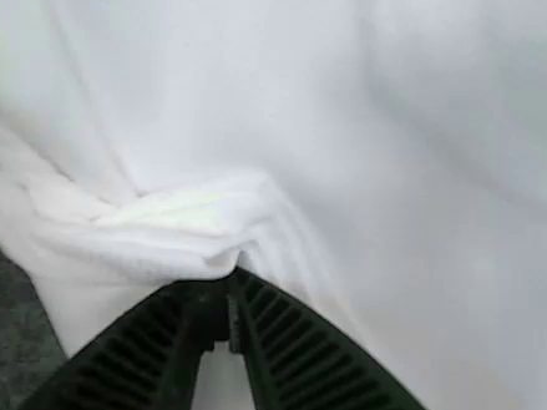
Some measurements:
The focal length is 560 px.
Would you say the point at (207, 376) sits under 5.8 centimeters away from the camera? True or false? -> False
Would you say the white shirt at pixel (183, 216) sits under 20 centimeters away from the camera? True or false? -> True
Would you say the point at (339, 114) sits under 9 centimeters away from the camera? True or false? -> False
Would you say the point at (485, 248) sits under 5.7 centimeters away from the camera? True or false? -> False
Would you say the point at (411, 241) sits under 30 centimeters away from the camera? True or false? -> True
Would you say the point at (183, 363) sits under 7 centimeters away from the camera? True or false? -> False
